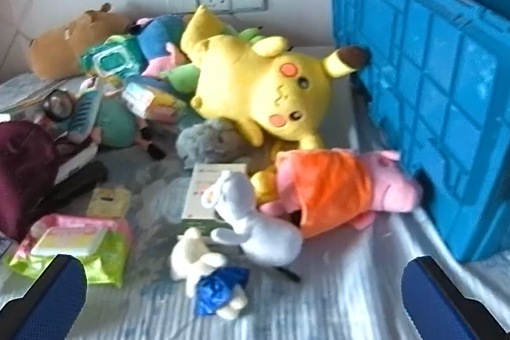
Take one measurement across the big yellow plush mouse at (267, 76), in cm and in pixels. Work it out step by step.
Actual size: about 17.0 cm
Opposite edges: (250, 143), (278, 36)
Size in the image = sqrt((278 - 250)^2 + (143 - 36)^2) = 111 px
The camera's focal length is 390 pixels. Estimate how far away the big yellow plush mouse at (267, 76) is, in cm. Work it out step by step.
Depth = focal length * actual size / size in the image = 390 * 17.0 / 111 = 59.7 cm
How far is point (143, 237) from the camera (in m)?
0.498
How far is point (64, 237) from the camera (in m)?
0.439
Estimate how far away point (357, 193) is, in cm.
46.1
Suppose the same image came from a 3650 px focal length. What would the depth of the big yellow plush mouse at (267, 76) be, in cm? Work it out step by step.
Depth = focal length * actual size / size in the image = 3650 * 17.0 / 111 = 559.0 cm
